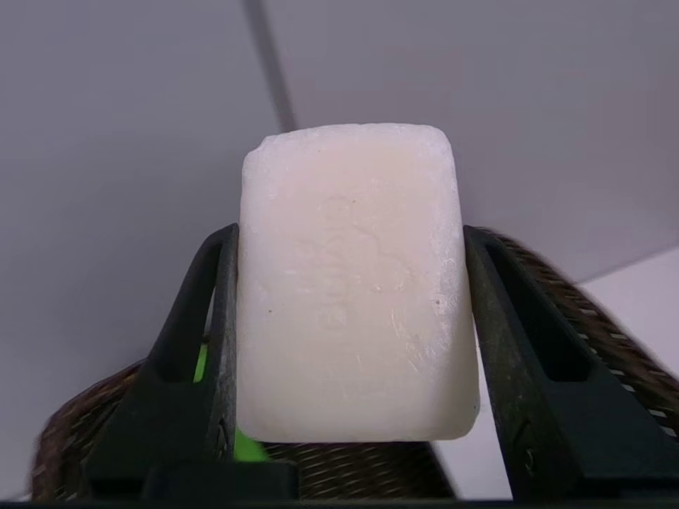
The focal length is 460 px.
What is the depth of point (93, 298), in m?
0.25
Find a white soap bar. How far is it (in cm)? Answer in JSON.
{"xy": [358, 373], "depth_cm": 10.0}
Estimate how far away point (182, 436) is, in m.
0.07
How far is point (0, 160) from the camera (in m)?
0.20
